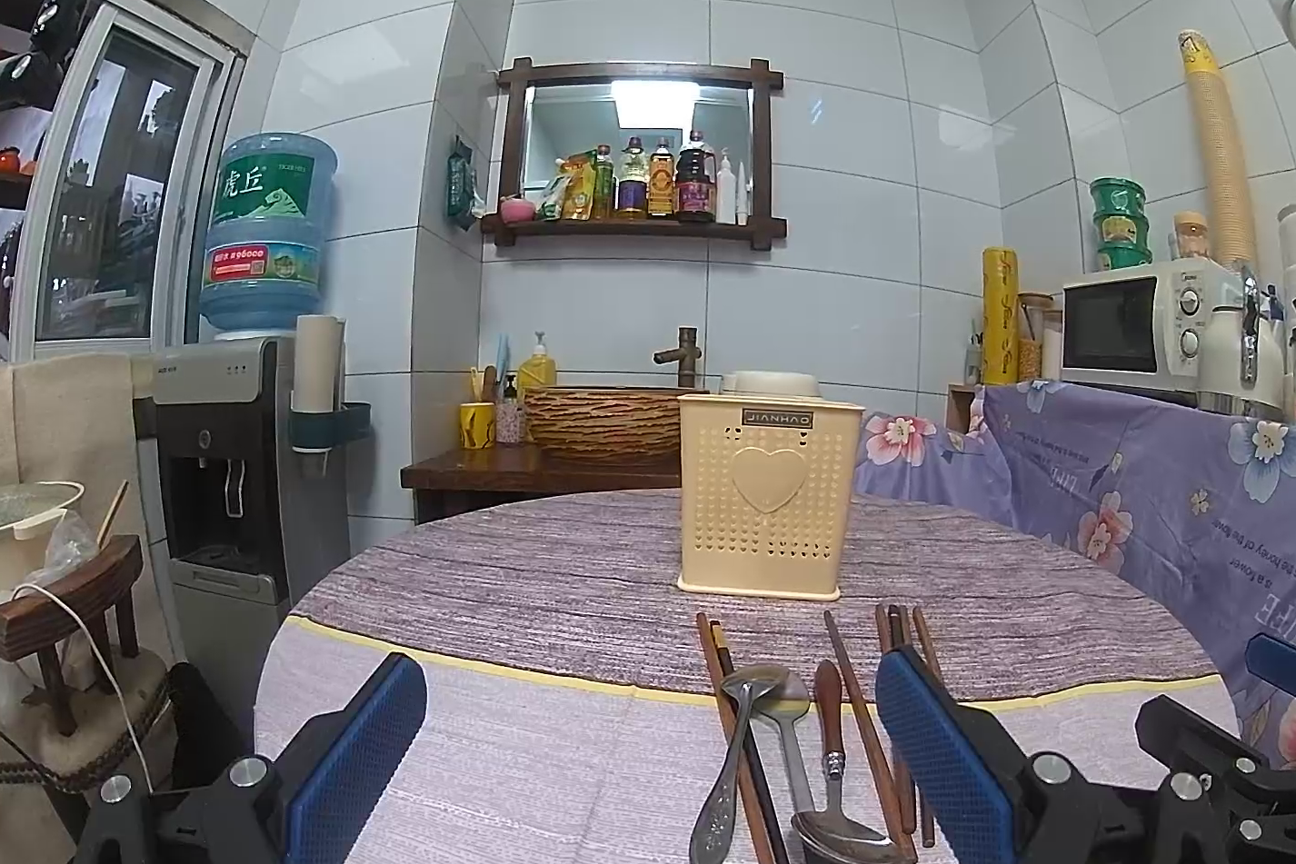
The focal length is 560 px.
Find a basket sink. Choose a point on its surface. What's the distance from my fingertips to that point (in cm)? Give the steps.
Where the fingertips would meet: pixel (650, 638), depth ≈ 13.1 cm
Basket sink: pixel (599, 419), depth ≈ 98.5 cm
Forward = object depth - fingertip depth = 98.5 - 13.1 = 85.4 cm
Right of the fingertips ≈ -9.2 cm
Down from the fingertips ≈ -16.5 cm
Total distance = √(forward² + right² + down²) = √(85.4² + (-9.2)² + (-16.5)²) = 87.5 cm
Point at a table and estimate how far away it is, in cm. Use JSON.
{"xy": [513, 791], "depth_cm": 20.9}
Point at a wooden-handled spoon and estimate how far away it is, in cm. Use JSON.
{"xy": [831, 723], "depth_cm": 25.1}
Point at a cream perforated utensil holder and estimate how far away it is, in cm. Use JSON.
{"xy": [767, 501], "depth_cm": 41.5}
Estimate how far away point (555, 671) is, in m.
0.314
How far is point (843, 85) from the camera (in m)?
1.203
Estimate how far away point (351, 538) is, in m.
1.074
